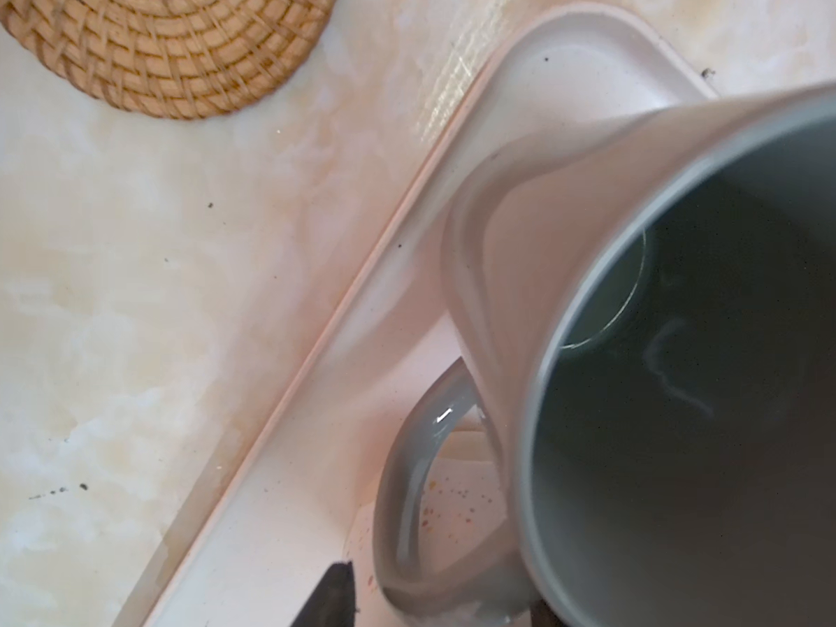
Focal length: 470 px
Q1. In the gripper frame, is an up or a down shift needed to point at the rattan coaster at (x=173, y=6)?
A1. Shift up.

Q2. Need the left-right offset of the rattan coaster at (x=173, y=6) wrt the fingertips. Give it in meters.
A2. From here, 0.075 m to the left.

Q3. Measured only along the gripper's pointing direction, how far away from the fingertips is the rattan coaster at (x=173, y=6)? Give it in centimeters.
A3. Roughly 9.8 cm.

